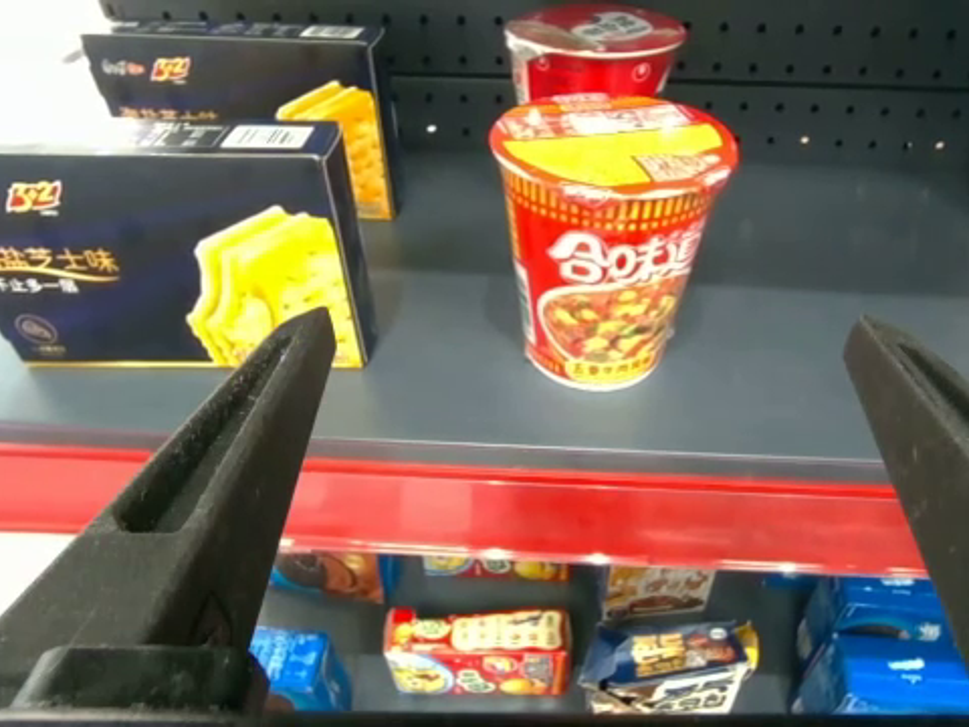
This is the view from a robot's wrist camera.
Input: Is the noodle cup near (614, 162) less than 10 centimeters wide?
A: No
B: Yes
Output: B
Input: With respect to the picture, does the can near (588, 49) head down or up to reach the noodle cup near (614, 162)?
A: up
B: down
Output: B
